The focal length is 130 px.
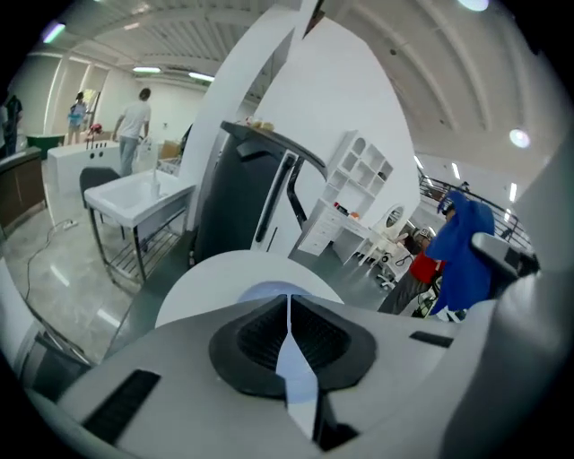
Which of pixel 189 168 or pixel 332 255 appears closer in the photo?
pixel 189 168

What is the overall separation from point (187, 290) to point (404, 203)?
11.828 ft

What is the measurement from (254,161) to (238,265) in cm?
51.0

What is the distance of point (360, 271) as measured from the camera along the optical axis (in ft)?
7.583

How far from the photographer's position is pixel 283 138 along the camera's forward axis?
63.6 centimetres

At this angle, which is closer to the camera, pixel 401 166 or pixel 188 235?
pixel 188 235

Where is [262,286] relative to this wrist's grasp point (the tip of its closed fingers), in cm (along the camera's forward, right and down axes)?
(18.4, -6.5, 7.8)

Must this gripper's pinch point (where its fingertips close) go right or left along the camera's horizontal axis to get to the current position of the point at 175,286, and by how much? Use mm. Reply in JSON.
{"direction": "left", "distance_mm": 233}

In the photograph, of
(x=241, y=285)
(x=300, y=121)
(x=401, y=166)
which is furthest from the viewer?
(x=401, y=166)

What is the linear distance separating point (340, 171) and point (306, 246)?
119.4 centimetres

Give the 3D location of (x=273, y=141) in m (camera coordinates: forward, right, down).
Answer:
(0.596, -0.070, -0.433)

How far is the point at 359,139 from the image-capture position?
1629 mm

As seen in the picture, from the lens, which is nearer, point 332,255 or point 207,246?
point 207,246

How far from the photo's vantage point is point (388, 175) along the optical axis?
6.225ft

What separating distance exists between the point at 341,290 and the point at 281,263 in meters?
1.562

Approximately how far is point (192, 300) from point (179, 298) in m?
0.025

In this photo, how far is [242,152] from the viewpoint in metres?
0.576

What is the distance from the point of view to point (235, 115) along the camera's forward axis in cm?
91.7

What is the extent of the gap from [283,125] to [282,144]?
4.678 feet

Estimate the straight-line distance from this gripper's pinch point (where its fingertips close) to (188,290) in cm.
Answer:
24.9

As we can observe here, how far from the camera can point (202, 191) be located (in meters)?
1.070

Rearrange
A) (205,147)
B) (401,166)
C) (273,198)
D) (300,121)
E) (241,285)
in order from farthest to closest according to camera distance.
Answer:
(401,166) → (300,121) → (205,147) → (273,198) → (241,285)

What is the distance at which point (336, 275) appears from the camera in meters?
1.877

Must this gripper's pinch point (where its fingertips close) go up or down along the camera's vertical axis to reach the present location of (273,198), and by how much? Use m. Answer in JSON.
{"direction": "up", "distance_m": 0.223}

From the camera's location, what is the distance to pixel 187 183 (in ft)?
3.142

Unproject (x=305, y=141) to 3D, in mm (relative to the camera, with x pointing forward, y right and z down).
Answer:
(1752, 259, -1275)

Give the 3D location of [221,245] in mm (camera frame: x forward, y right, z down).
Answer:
(796, -409, 101)
